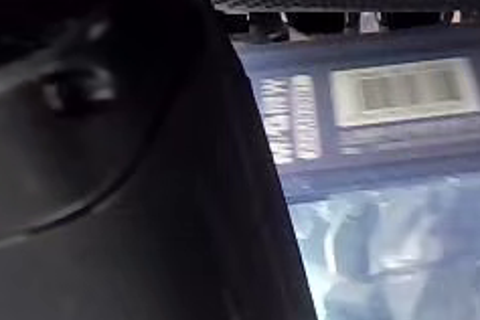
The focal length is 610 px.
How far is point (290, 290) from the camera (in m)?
0.068
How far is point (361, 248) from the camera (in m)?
0.126
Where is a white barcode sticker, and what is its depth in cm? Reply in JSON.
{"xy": [428, 88], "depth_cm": 11.0}
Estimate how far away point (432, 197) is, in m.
0.117
